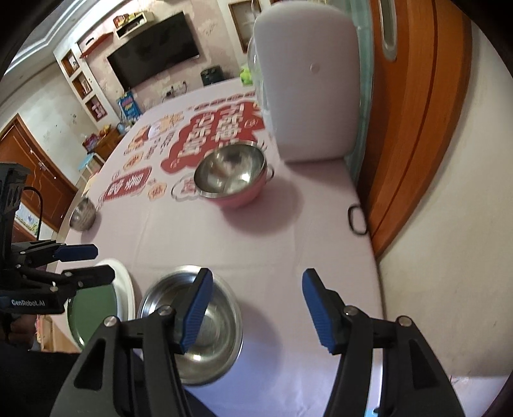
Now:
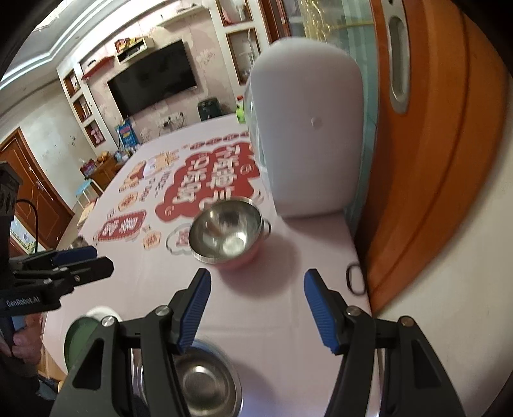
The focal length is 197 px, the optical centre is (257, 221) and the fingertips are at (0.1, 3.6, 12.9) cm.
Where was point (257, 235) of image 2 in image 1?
[260, 174]
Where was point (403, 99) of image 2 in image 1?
[393, 48]
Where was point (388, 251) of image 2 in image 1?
[384, 192]
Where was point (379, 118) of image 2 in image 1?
[375, 69]
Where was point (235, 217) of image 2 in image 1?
[239, 158]
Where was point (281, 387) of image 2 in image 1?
[283, 329]
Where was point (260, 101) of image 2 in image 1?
[263, 51]
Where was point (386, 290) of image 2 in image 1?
[386, 230]
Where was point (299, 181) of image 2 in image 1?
[301, 124]
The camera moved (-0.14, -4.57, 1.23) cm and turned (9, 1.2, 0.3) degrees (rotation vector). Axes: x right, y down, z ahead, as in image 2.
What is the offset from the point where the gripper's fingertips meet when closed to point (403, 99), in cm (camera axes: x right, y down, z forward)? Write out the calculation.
In image 1: (393, 48)
Lens distortion: too large to triangulate
Estimated depth ≈ 12.2 cm
Right of the camera ≈ 14.0 cm
Down from the camera ≈ -11.7 cm
Offset = (right, down, depth) - fingertips = (14.0, -11.7, 12.2) - (0.1, 3.6, 12.9) = (13.9, -15.3, -0.7) cm
Would the fingertips close on that exact spot? no
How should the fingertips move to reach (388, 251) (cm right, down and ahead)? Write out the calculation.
In image 1: (384, 192)
Lens distortion: too large to triangulate
Estimated depth ≈ 18.8 cm
Right of the camera ≈ 15.0 cm
Down from the camera ≈ 3.4 cm
Offset = (right, down, depth) - fingertips = (15.0, 3.4, 18.8) - (0.1, 3.6, 12.9) = (14.9, -0.2, 5.9) cm
Would the fingertips close on that exact spot? no
